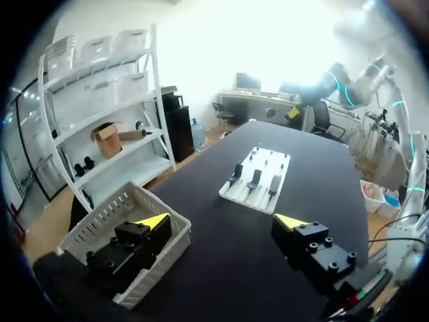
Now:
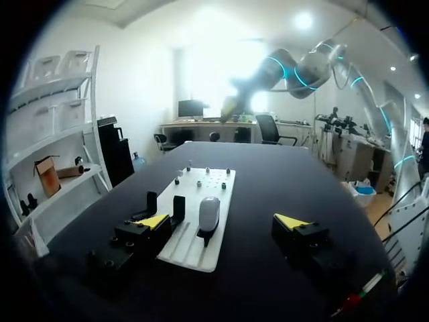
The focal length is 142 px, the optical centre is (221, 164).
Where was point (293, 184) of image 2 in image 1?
[326, 175]
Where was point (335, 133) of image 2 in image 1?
[380, 135]
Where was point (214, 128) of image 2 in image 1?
[270, 104]
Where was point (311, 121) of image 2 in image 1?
[361, 115]
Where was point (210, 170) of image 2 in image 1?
[273, 152]
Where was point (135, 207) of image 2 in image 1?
[224, 173]
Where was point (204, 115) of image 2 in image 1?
[262, 89]
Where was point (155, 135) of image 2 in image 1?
[214, 104]
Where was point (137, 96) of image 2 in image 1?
[195, 67]
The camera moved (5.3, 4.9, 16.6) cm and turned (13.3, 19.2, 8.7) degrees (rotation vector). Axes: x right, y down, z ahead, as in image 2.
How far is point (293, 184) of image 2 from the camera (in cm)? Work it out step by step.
In image 1: (326, 175)
Lens distortion: too large to triangulate
Depth ≈ 33.4 cm
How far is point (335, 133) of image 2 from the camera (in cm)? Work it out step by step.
In image 1: (380, 135)
Lens distortion: too large to triangulate
Depth ≈ 151.6 cm
